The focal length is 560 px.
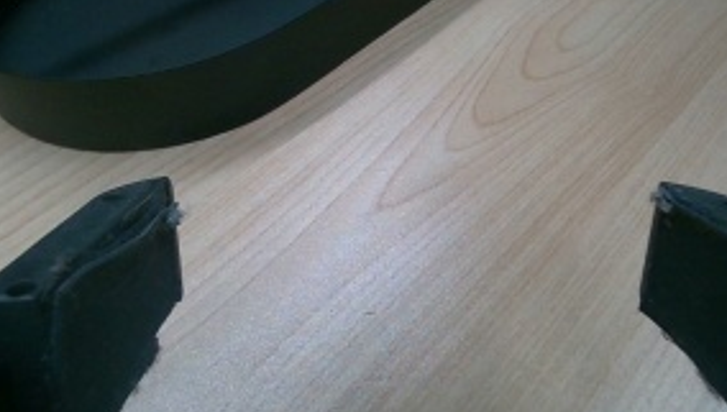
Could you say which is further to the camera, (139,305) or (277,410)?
(277,410)

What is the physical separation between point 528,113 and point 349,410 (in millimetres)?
110

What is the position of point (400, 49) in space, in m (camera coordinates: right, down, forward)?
(0.014, -0.059, 0.205)

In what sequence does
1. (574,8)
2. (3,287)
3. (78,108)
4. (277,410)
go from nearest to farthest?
1. (3,287)
2. (277,410)
3. (78,108)
4. (574,8)

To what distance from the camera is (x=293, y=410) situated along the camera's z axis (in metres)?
0.131

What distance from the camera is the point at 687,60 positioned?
19.5cm

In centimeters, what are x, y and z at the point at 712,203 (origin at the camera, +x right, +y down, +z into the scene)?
(5.2, 0.0, 8.2)

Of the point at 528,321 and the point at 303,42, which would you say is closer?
the point at 528,321

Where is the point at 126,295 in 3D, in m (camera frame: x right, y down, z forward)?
(-0.033, 0.012, 0.077)

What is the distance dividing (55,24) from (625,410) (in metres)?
0.239

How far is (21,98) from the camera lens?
16.7 centimetres

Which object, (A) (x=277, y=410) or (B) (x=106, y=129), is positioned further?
(B) (x=106, y=129)

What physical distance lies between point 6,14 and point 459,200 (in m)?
0.204

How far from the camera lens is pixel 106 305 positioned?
0.072 m

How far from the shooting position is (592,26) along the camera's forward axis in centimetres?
20.9

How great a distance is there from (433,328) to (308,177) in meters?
0.060

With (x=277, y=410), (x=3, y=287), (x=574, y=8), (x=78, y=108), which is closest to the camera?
(x=3, y=287)

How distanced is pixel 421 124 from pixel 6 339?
0.460 feet

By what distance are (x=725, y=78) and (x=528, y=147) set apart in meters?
0.078

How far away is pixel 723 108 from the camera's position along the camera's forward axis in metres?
0.181

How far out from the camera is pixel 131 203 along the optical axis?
0.083 metres

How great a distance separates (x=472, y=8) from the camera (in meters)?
0.219

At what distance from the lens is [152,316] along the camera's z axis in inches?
3.36
